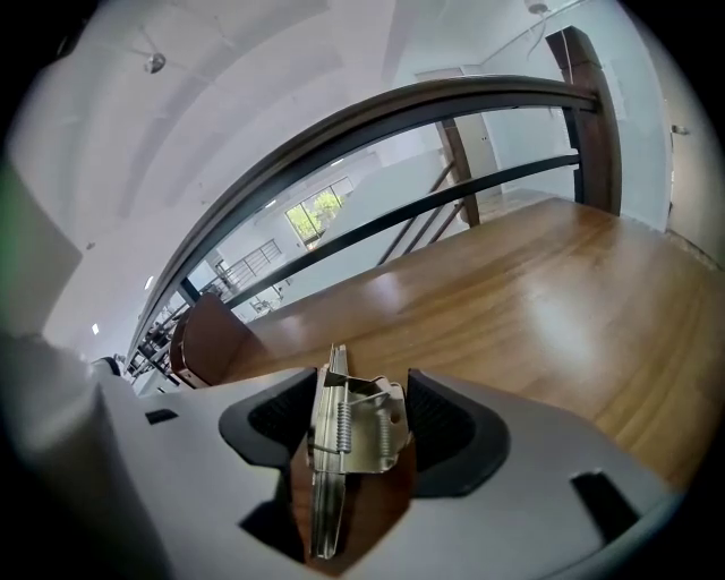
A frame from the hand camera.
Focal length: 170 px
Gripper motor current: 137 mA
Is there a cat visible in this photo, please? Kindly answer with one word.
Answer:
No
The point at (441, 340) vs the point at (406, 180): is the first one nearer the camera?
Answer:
yes
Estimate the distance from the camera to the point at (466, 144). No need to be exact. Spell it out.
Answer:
seven feet
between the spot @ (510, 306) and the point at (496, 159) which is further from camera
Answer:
the point at (496, 159)
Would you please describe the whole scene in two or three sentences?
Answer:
A gripper with black-padded jaws is seen near a shiny metal piece with a coiled spring, above a glossy brown surface. Beyond it, a dark railing overlooks a bright indoor space with white walls and ceiling. Greenery shows through a window in the background.
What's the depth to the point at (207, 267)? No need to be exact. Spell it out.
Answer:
sixteen feet
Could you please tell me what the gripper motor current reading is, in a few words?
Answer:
137 mA
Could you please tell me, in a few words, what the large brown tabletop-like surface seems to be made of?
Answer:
Wood, by the look of it
